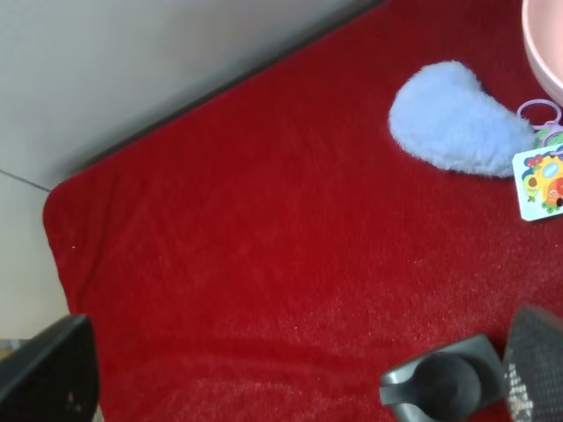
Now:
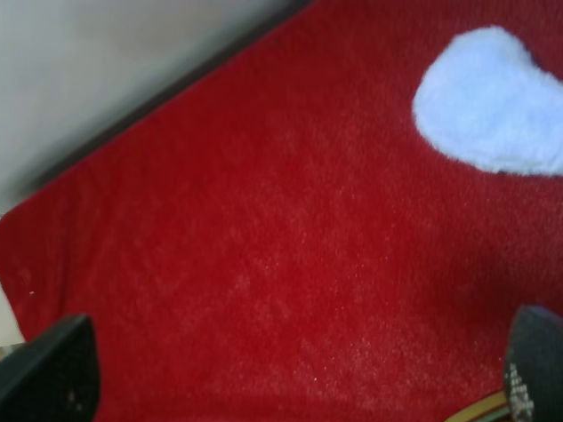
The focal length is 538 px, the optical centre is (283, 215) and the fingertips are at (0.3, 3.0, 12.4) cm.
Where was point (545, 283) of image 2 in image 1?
[484, 262]
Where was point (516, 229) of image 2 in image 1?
[463, 218]
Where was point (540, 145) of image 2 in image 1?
[478, 148]
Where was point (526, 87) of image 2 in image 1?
[472, 105]
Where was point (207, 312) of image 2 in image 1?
[215, 270]
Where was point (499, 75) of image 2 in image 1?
[453, 96]
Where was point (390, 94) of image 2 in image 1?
[375, 109]
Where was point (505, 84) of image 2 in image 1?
[457, 103]
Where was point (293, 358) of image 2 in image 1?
[280, 311]
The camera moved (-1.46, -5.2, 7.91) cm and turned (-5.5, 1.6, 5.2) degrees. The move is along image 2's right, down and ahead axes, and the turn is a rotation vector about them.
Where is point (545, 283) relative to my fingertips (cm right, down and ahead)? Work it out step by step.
Match in image 1: (484, 262)
Lens distortion: small
Corrected for the turn = (484, 262) rotated by (5.5, -1.6, -5.2) degrees = (468, 193)
Disparity in y = 193 - 283 = -90 px
Pixels from centre = 193 - 215 = -22 px
Depth = (focal length * move down - pixels from centre * move ahead) / disparity = (538 * (-5.2) - (-22) * 7.91) / (-90) = (-2797.6 - (-174.02)) / (-90) = -2623.58 / (-90) = 29.2 cm
Right of the camera = (x - centre x) * depth / focal length = (545 - 283) * 29.2 / 538 = 14.2 cm
Down from the camera = (y - centre y) * depth / focal length = (283 - 215) * 29.2 / 538 = 3.7 cm
From the fingertips = (right, down, depth) - fingertips = (14.2, 3.7, 29.2) - (0.3, 3.0, 12.4) = (13.9, 0.7, 16.8) cm
Would closing now pinch that exact spot? no
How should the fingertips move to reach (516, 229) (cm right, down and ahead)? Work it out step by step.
Match in image 1: (463, 218)
Lens distortion: small
Corrected for the turn = (463, 218) rotated by (5.5, -1.6, -5.2) degrees = (445, 151)
Disparity in y = 151 - 229 = -78 px
Pixels from centre = 151 - 215 = -64 px
Depth = (focal length * move down - pixels from centre * move ahead) / disparity = (538 * (-5.2) - (-64) * 7.91) / (-78) = (-2797.6 - (-506.24)) / (-78) = -2291.36 / (-78) = 29.4 cm
Right of the camera = (x - centre x) * depth / focal length = (516 - 283) * 29.4 / 538 = 12.7 cm
Down from the camera = (y - centre y) * depth / focal length = (229 - 215) * 29.4 / 538 = 0.8 cm
From the fingertips = (right, down, depth) - fingertips = (12.7, 0.8, 29.4) - (0.3, 3.0, 12.4) = (12.4, -2.2, 17.0) cm
Would closing now pinch that exact spot? no
